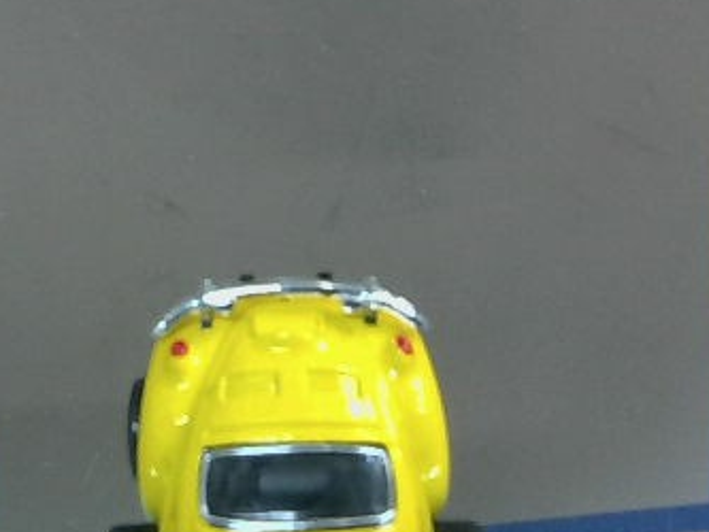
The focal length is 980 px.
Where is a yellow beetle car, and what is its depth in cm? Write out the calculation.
Location: (288, 420)
Edge pixels: (145, 508), (443, 503)
Size in pixels = sqrt((443 - 145)^2 + (508 - 503)^2) = 298 px
Physical size: about 4.3 cm
Depth = focal length * physical size / size in pixels = 980 * 4.3 / 298 = 14.1 cm
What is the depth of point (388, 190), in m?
0.291
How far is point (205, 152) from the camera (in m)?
0.285
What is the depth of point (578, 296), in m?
0.302
